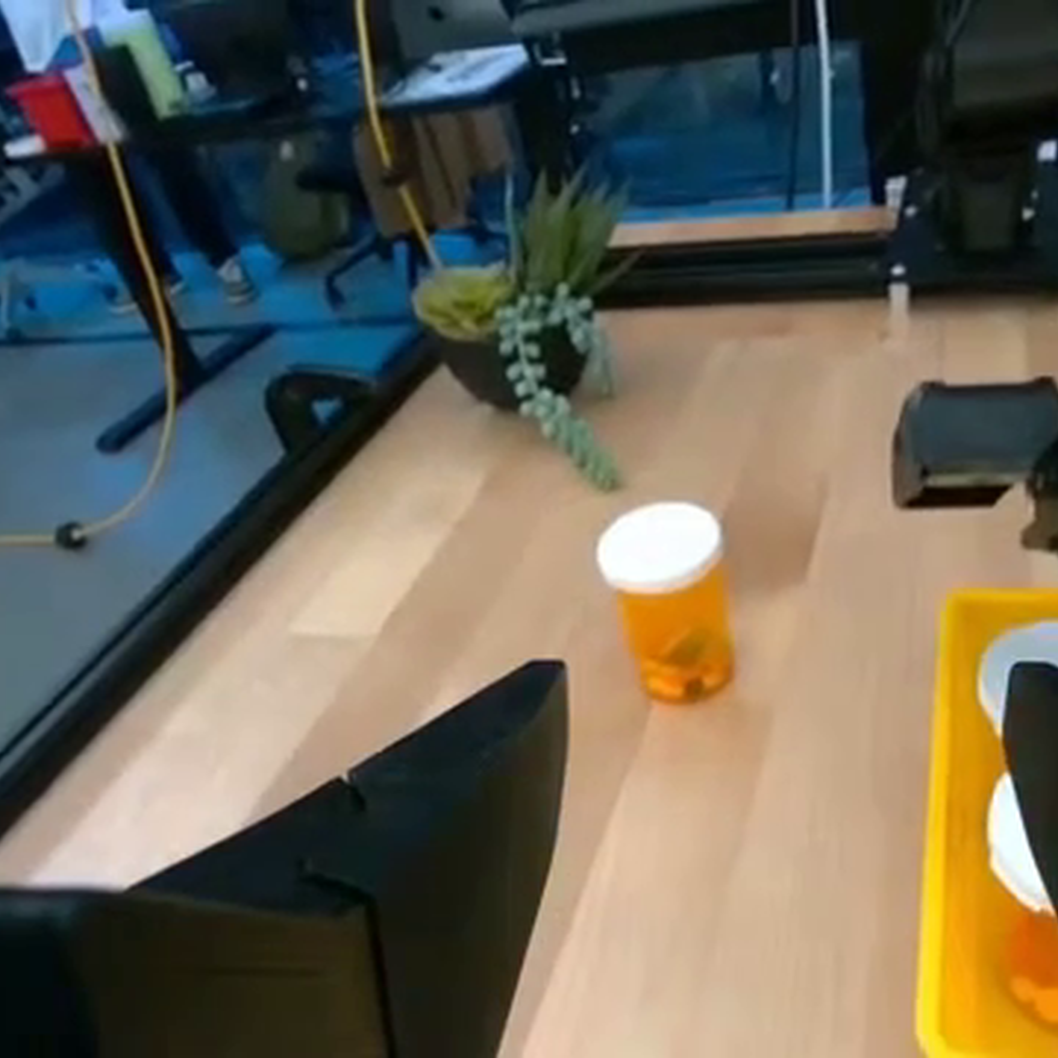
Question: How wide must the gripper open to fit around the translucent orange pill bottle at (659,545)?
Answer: About 4.0 centimetres across.

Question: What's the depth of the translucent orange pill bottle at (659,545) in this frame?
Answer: The translucent orange pill bottle at (659,545) sits about 34.8 centimetres away.

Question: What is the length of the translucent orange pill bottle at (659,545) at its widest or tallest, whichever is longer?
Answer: Maybe 7.7 centimetres.

